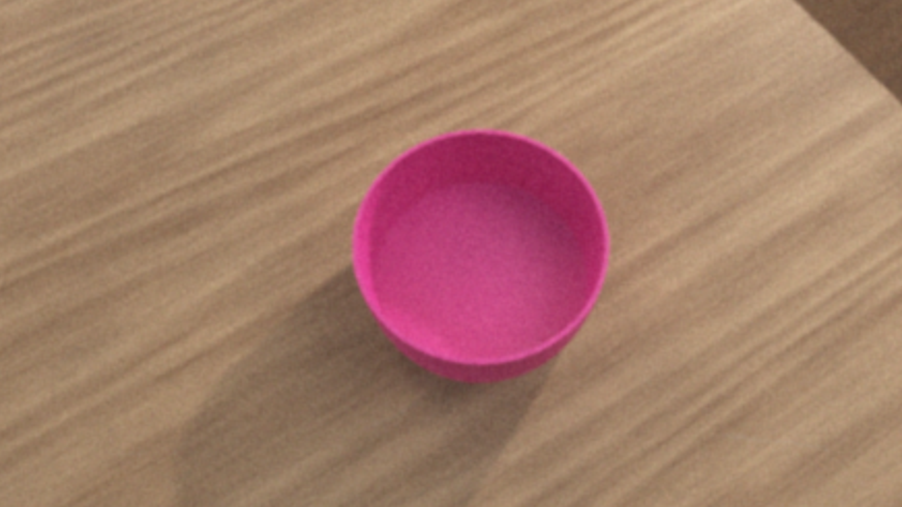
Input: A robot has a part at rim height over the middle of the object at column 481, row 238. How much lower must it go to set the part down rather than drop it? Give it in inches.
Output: about 1.2 in
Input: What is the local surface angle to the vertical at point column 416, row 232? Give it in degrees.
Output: about 90°
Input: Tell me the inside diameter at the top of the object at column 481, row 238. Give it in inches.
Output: about 3.2 in
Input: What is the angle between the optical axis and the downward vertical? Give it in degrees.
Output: about 24°
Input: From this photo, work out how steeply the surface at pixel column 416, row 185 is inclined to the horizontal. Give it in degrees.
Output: about 83°
